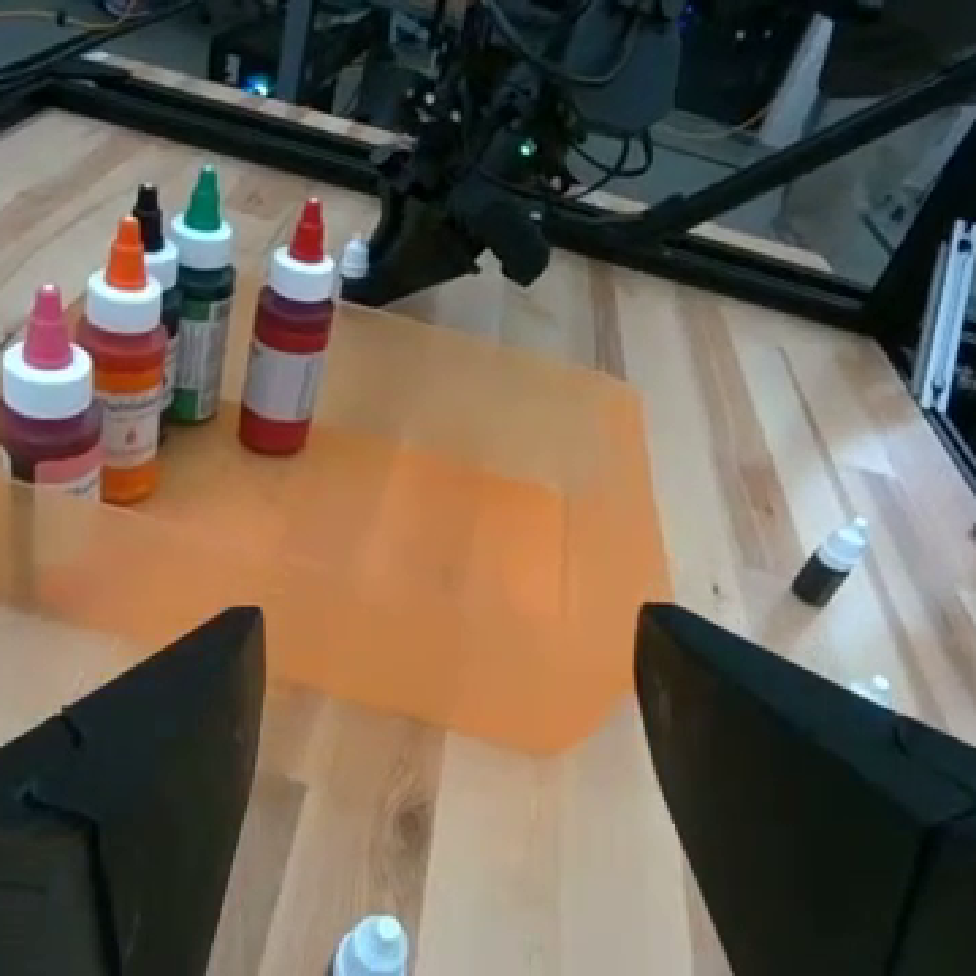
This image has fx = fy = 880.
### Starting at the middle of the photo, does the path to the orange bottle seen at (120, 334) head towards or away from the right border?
away from

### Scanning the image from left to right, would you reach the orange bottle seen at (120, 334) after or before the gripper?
before

